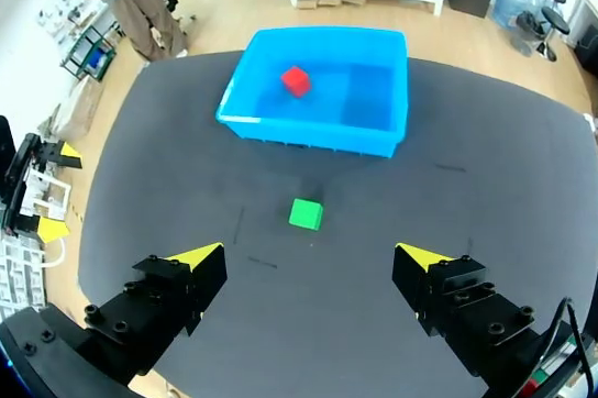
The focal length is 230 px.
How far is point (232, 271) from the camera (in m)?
0.280
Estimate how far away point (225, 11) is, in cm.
168.0
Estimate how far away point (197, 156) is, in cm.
34.6
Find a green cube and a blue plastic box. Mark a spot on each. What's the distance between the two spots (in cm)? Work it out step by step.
Green cube: at (306, 213), depth ~ 25.8 cm
Blue plastic box: at (308, 137), depth ~ 28.1 cm
Offset in the image plane ~ 8.8 cm
Depth offset = 28.1 - 25.8 = 2.3 cm
Straight-line distance = sqrt(offset in the image plane**2 + depth offset**2) = sqrt(8.8**2 + 2.3**2) = 9.1 cm
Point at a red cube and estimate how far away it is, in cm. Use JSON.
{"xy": [296, 80], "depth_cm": 31.4}
